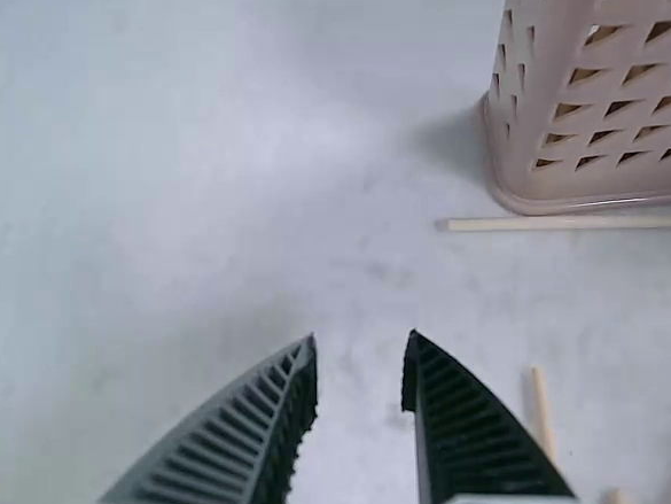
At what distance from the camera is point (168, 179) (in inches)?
9.71

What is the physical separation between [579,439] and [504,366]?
34 millimetres

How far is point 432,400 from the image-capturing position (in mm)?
105

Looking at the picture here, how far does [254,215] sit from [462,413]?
154mm

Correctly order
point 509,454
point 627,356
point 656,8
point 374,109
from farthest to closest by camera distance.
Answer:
point 374,109
point 627,356
point 656,8
point 509,454

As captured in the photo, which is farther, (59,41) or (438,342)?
(59,41)

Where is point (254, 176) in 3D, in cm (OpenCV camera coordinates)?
(-3.8, -3.5, 24.1)

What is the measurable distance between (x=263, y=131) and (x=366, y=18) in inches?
3.26

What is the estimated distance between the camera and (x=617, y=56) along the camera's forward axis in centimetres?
14.1

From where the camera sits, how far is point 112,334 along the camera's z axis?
219 mm

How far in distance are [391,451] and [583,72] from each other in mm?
139

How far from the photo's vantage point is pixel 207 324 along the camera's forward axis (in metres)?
0.215

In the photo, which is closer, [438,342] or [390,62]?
[438,342]

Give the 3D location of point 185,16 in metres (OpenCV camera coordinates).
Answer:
(-0.082, -0.129, 0.289)

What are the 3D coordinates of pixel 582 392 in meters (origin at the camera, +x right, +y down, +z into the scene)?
(0.088, 0.050, 0.184)

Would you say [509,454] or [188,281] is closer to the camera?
[509,454]

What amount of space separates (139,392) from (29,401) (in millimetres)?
46

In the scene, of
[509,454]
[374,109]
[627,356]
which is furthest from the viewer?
[374,109]

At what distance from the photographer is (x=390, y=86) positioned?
250mm

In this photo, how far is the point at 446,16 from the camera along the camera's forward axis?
263 millimetres

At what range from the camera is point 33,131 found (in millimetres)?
270

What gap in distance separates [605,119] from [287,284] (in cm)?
13.1

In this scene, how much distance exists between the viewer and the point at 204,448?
0.090 meters
